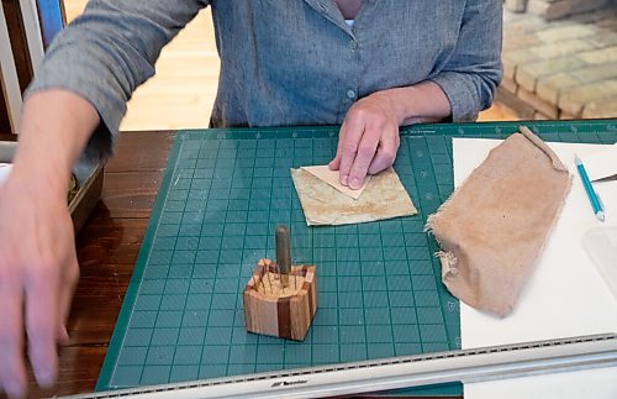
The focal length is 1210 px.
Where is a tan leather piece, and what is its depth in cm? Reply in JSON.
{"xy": [501, 221], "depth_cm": 148.7}
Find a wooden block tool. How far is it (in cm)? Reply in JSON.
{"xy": [280, 294], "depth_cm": 133.7}
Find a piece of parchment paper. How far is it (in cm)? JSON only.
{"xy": [347, 206], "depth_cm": 154.9}
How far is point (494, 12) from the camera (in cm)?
178.1
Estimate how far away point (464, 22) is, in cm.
177.3
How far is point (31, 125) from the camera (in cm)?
130.3
